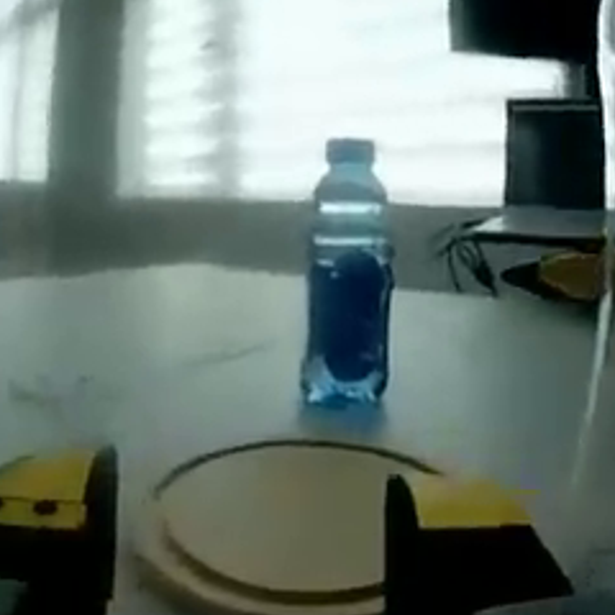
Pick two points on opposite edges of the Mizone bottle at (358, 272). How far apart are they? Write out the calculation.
Physical size ≈ 6.5 cm
Endpoints: (308, 270), (393, 275)
Size in the image = sqrt((393 - 308)^2 + (275 - 270)^2) = 85 px
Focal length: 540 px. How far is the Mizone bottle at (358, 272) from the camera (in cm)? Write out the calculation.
Depth = focal length * physical size / size in the image = 540 * 6.5 / 85 = 41.3 cm
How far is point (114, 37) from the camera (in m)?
2.33
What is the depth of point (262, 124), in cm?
178.7
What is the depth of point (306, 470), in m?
0.28
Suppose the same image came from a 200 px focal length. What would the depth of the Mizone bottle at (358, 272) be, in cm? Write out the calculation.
Depth = focal length * physical size / size in the image = 200 * 6.5 / 85 = 15.3 cm
